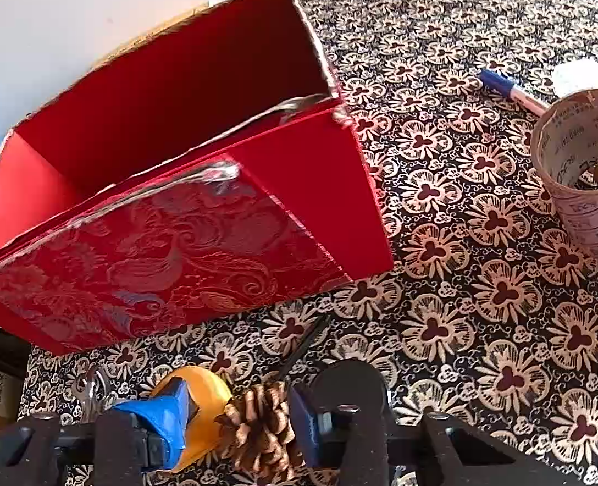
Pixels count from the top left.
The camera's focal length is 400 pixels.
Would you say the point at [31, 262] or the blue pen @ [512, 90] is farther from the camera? blue pen @ [512, 90]
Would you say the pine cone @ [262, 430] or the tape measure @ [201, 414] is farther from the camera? tape measure
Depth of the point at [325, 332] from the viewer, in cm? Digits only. 23.6
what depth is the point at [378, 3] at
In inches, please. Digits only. 17.0
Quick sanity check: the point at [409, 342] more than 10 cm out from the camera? yes
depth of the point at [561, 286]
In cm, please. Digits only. 20.2
